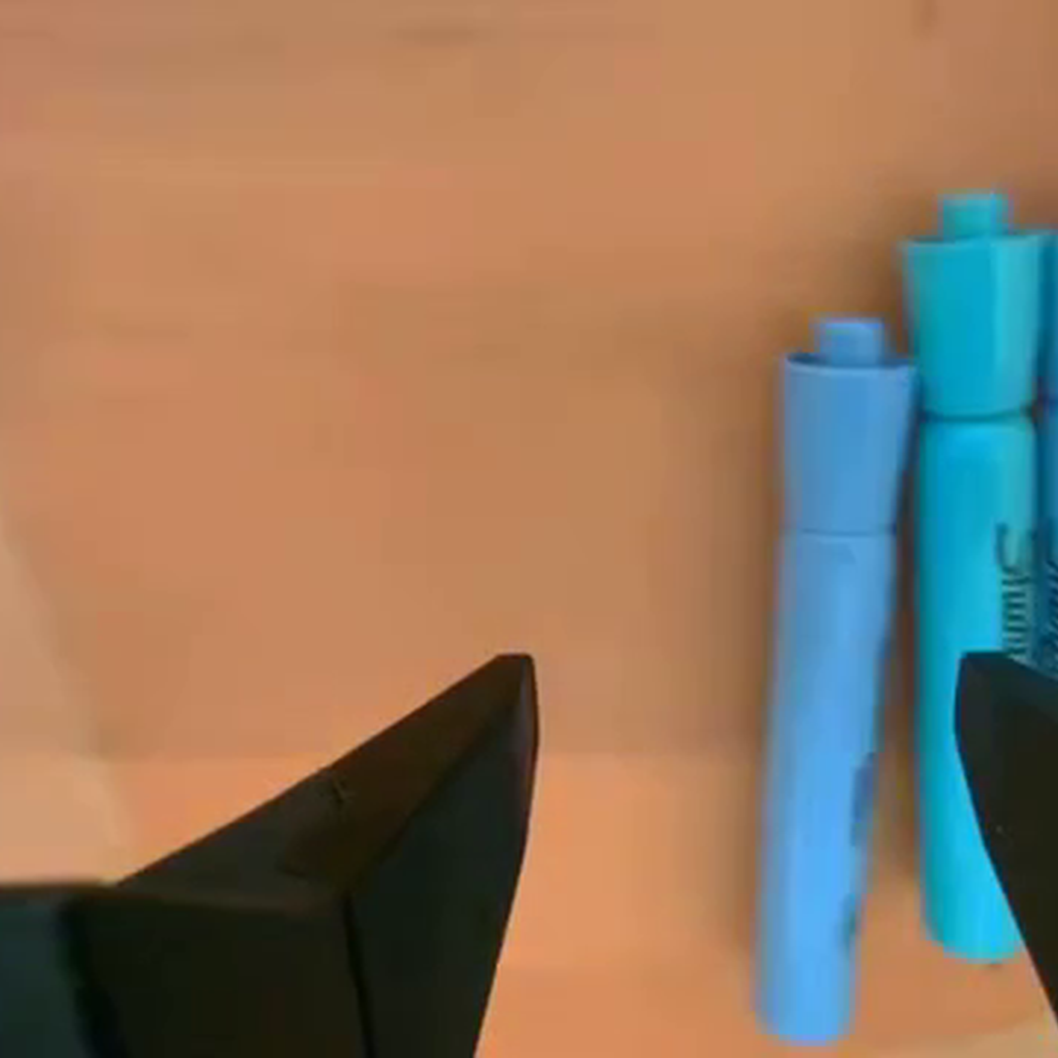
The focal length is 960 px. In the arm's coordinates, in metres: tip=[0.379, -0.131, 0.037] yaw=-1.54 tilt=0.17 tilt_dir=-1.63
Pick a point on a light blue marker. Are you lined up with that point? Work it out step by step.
Light blue marker: pixel (847, 383)
Where the gripper would land: (688, 561)
Offset right in the image ≈ 0.019 m
Offset up in the image ≈ 0.030 m
Image right, in the arm's axes = (cos(yaw), sin(yaw)) = (cos(-1.54), sin(-1.54)) = (0.031, -1.000)
Image up, in the arm's axes = (-sin(yaw), cos(yaw)) = (1.000, 0.031)
Move = offset right × image right + offset up × image up = 0.019 × (0.031, -1.000) + 0.030 × (1.000, 0.031) = (0.031, -0.018) m
Goal = tip + move = (0.379, -0.131) + (0.031, -0.018) = (0.410, -0.149) m
Length of the move = √(0.031² + (-0.018)²) = 0.036 m
Lined up (within 0.02 m)? 0.036 ≥ 0.02, so no
